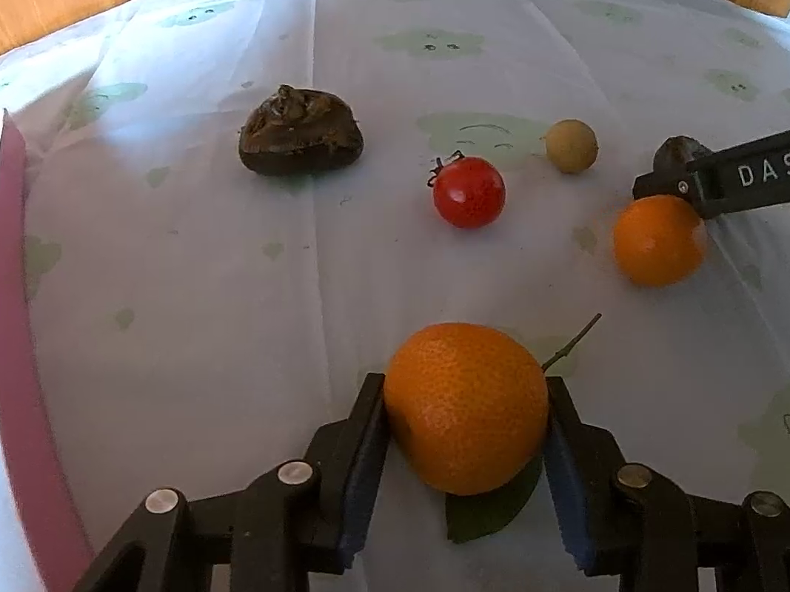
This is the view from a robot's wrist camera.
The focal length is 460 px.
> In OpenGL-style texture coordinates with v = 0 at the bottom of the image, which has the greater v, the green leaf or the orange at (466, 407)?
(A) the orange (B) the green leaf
A
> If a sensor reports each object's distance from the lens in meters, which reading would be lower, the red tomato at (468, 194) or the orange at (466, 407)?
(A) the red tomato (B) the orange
B
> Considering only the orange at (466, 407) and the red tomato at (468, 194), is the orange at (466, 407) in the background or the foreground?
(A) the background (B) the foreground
B
